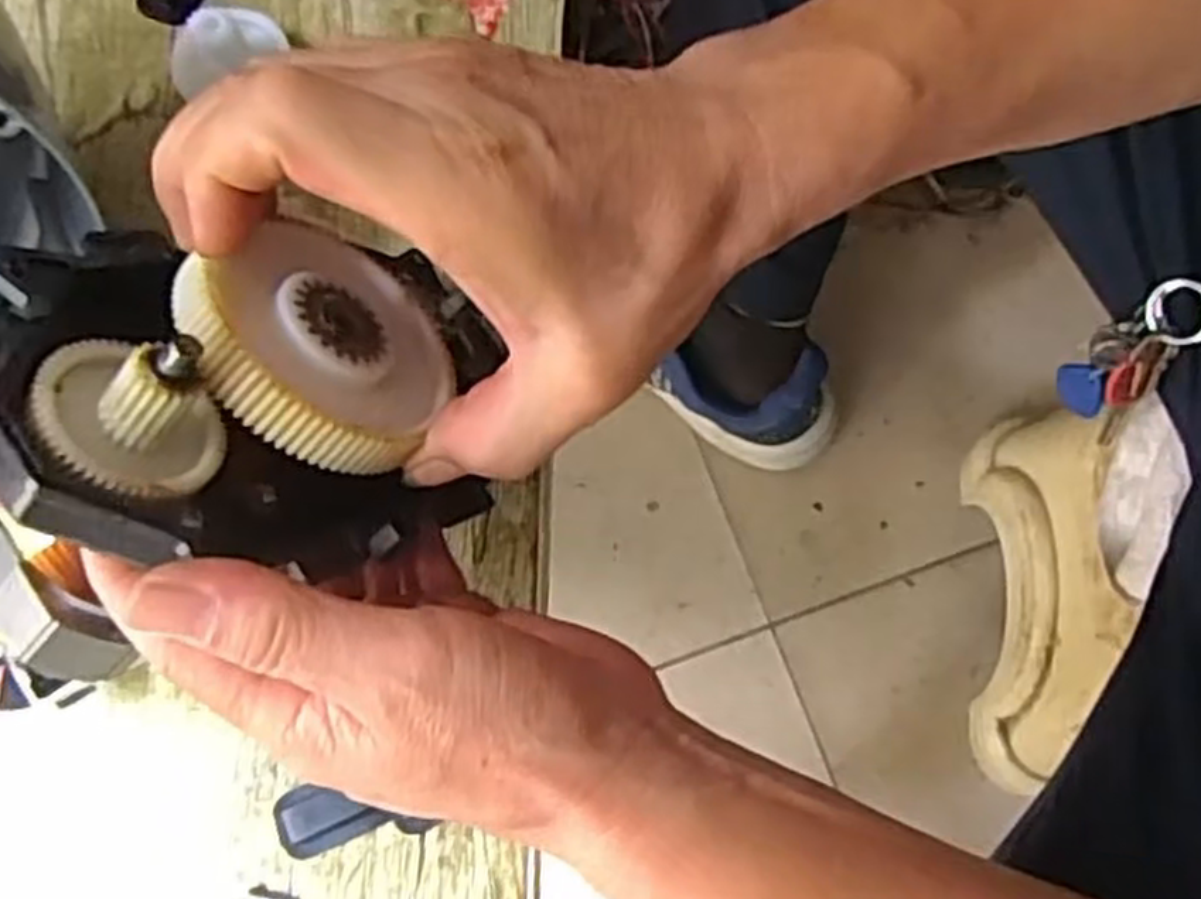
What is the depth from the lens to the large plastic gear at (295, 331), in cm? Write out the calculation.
Edge pixels: (183, 261), (431, 427)
Real span parallel to the image plane ≈ 8.2 cm
Apparent span = √((431 − 183)² + (427 − 261)²) = 298 px
Focal length ≈ 1080 px
Distance from the camera = focal length × real span / apparent span = 1080 × 8.2 / 298 = 29.7 cm
